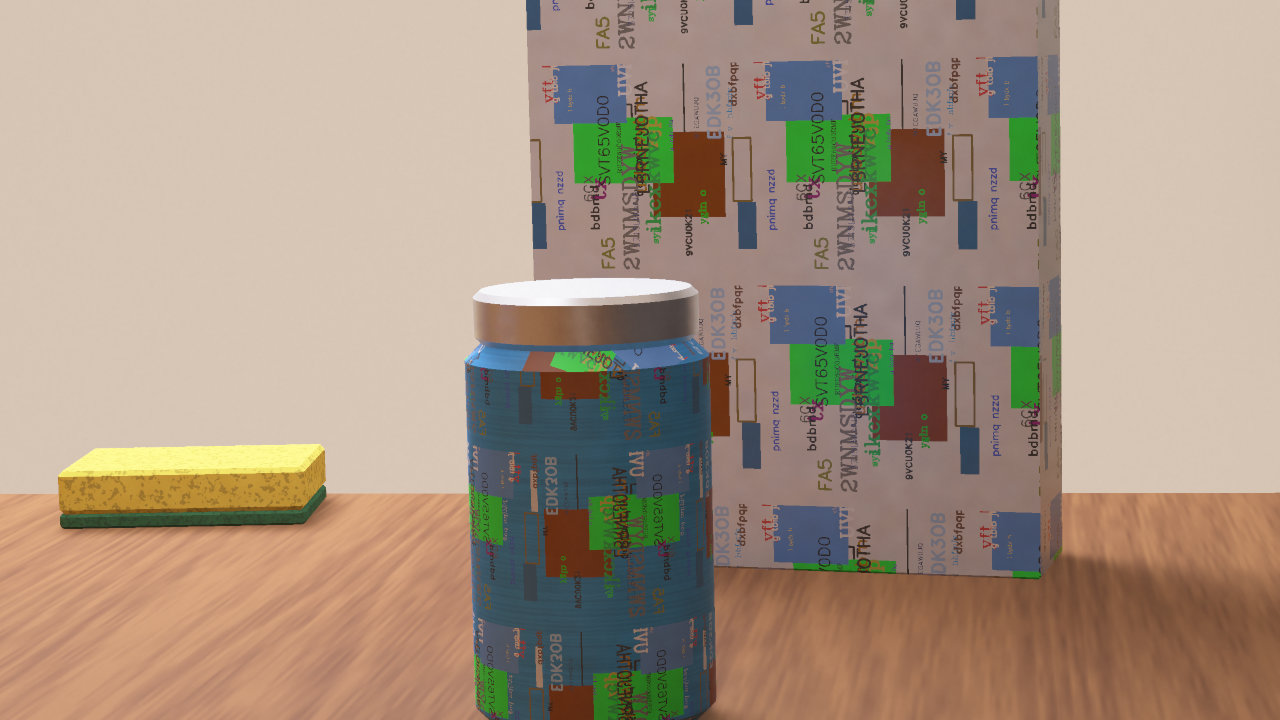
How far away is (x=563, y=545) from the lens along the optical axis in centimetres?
75.7

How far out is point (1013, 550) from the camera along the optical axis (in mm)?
985

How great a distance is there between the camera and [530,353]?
758mm

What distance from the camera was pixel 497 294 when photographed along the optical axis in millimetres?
769

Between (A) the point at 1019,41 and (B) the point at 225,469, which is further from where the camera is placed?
(B) the point at 225,469

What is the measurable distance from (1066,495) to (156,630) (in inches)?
16.37

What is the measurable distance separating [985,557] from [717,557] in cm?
10.1

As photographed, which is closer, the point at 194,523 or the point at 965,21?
the point at 965,21

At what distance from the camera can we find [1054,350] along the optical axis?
3.304 ft

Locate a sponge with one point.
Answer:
(193,486)

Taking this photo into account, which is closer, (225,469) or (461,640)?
(461,640)

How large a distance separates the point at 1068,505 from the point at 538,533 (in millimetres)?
429

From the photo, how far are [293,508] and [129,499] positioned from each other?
6.8 cm

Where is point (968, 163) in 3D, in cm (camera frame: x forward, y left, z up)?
(97.3, -11.8, 7.0)

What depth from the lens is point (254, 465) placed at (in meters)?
1.136

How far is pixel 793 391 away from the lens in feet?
3.289

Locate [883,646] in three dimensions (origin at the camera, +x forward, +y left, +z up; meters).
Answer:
(0.884, -0.079, -0.093)

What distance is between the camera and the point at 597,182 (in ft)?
3.331
